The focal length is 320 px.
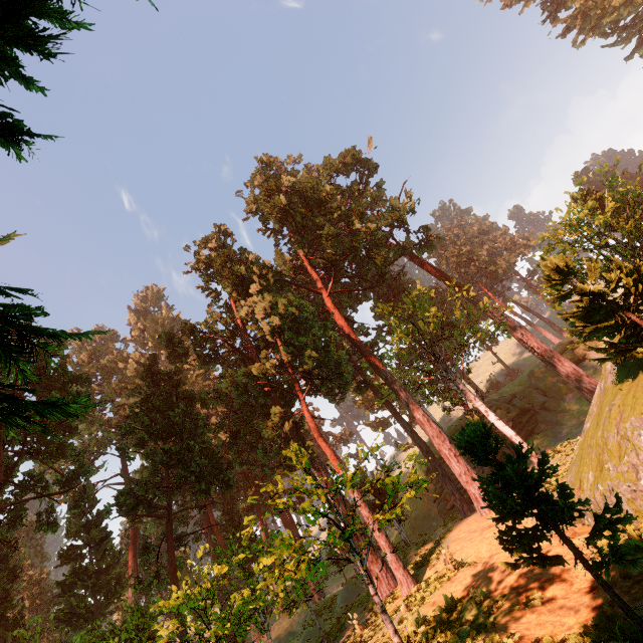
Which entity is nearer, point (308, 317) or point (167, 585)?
point (308, 317)

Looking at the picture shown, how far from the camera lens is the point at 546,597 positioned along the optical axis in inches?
298

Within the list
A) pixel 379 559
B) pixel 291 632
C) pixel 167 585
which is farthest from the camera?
pixel 167 585

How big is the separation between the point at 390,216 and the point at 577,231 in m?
16.0

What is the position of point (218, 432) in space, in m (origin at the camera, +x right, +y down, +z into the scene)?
(-7.91, 8.52, 24.69)

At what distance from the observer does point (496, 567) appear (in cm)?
1036

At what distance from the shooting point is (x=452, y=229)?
74.1m

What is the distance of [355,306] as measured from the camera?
38.8 meters

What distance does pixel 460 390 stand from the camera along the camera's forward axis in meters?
26.2

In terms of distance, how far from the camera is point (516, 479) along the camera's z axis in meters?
5.40

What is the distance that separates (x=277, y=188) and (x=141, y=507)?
30.5m

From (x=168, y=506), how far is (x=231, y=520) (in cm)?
2507

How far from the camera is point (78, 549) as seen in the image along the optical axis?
118ft

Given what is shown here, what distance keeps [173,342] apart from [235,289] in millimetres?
6789

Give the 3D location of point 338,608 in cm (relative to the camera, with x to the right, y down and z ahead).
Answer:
(137, 2368, 2655)

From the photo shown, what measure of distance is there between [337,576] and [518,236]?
68.0 m

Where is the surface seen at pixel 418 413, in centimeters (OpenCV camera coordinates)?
(643, 609, 2131)

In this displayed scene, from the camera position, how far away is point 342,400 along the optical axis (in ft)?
99.6

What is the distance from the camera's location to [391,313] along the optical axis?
26.6 metres

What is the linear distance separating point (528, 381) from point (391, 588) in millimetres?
34437

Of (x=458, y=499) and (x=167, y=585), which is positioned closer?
(x=458, y=499)

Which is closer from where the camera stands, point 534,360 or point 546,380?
point 546,380

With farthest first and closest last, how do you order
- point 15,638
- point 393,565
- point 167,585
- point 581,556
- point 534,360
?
point 534,360, point 167,585, point 15,638, point 393,565, point 581,556
